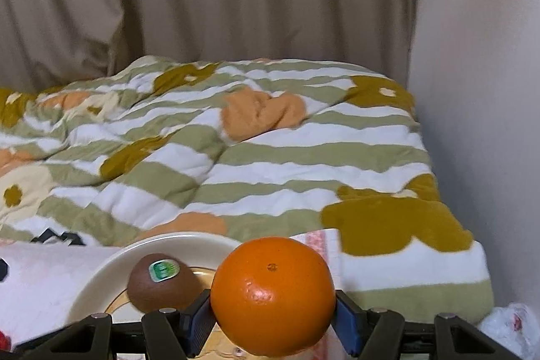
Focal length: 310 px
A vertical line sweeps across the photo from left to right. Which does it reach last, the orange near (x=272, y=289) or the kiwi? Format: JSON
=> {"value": "the orange"}
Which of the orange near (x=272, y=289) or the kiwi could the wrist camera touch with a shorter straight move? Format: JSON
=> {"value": "the orange"}
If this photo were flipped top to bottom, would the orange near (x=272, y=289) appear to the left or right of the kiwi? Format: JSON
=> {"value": "right"}
